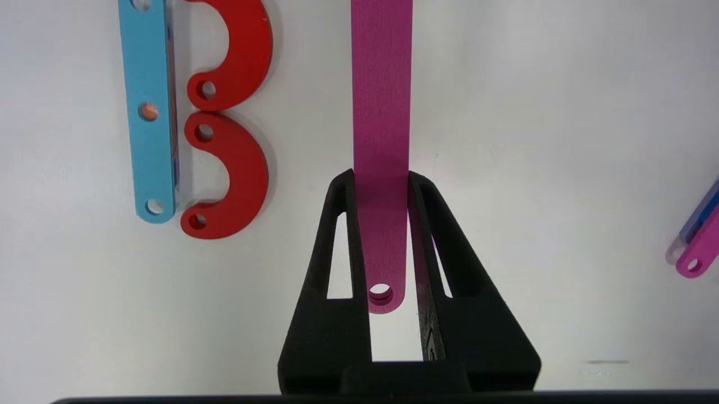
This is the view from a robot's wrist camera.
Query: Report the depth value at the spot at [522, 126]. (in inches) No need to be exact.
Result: Roughly 8 inches.
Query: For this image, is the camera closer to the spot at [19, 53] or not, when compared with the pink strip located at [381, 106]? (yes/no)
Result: No.
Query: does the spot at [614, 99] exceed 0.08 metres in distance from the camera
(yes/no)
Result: Yes.
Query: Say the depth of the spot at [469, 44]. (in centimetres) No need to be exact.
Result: Roughly 19 centimetres.
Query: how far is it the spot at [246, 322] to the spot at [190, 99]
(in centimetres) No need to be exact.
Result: Roughly 14 centimetres.
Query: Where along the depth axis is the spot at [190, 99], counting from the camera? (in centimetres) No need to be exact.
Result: Roughly 18 centimetres.
